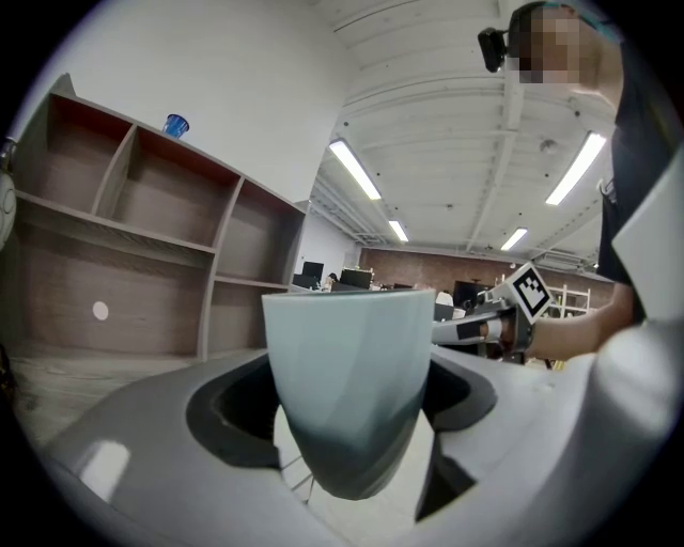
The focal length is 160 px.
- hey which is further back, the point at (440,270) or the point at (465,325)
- the point at (440,270)
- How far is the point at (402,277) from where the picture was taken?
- 4.58 metres
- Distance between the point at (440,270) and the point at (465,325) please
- 4.73 metres
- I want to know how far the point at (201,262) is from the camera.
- 0.38 metres
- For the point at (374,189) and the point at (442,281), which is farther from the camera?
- the point at (442,281)
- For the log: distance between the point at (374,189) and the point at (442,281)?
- 3.34 metres
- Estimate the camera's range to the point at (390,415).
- 0.07 metres
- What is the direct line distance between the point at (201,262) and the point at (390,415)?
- 0.55 metres
